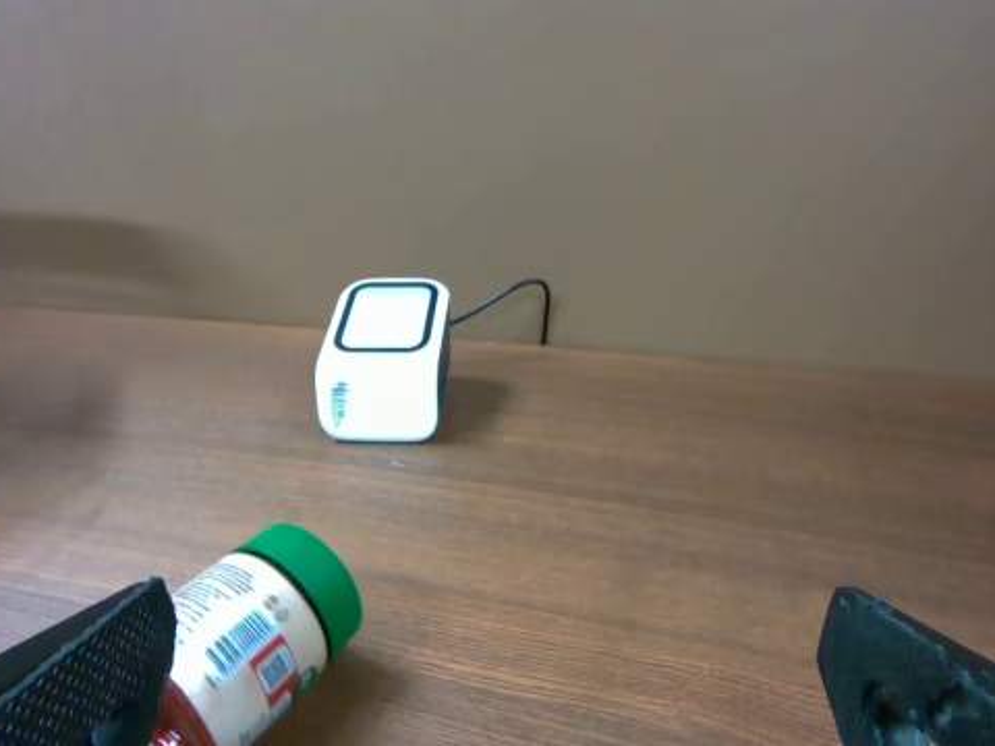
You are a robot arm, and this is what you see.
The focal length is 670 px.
How far forward is the white scanner, measured from the fingertips along where the gripper points in centimetres? Don't use digits. Answer: thirty-six centimetres
Looking at this frame, should the TCP go left to align with the white scanner? Answer: yes
